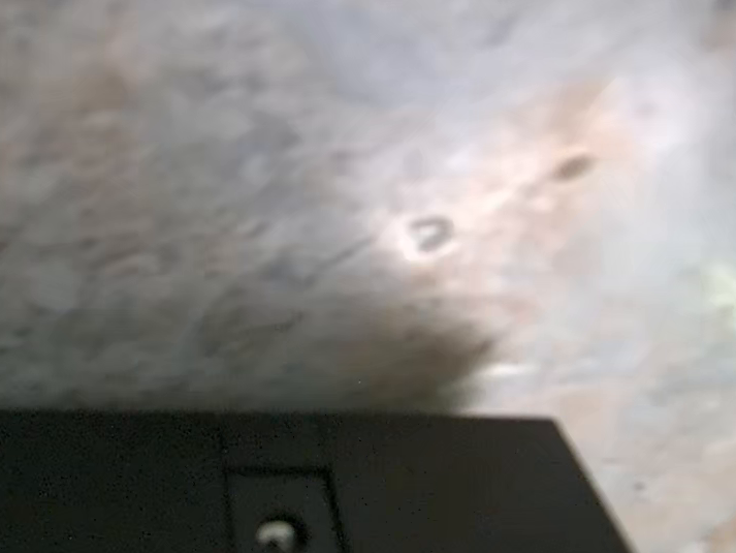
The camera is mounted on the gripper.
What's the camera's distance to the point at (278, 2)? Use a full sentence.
Seen from the camera, the point at (278, 2) lies at a depth of 5.5 cm.

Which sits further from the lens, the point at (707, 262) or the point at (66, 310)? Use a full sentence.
Checking the point at (66, 310) against the point at (707, 262), the farther from the camera turns out to be the point at (707, 262).

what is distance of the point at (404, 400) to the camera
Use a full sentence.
The distance from the camera to the point at (404, 400) is 7.7 cm.

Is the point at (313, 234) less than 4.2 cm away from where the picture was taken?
No.

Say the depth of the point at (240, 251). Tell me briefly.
The camera depth at the point at (240, 251) is 6.3 cm.

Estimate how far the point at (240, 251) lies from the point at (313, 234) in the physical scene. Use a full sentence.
The Euclidean distance from the point at (313, 234) to the point at (240, 251) measures 0.7 cm.

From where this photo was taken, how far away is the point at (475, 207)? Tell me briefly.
The camera depth at the point at (475, 207) is 6.9 cm.

